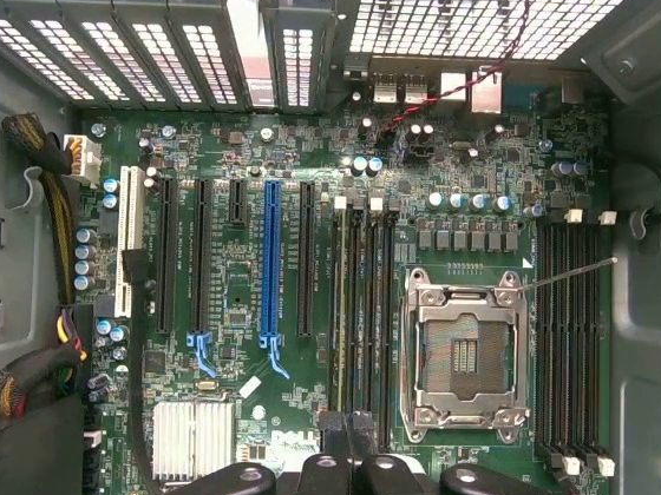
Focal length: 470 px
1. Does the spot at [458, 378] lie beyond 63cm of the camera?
Nope.
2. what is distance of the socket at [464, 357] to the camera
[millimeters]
Depth: 276mm.
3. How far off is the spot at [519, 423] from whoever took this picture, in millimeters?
Close to 272mm.
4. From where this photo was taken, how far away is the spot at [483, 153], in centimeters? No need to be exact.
Roughly 29cm.
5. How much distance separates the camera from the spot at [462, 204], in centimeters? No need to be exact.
It's about 28cm away.
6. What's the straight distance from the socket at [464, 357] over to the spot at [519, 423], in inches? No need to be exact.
About 2in, straight-line.
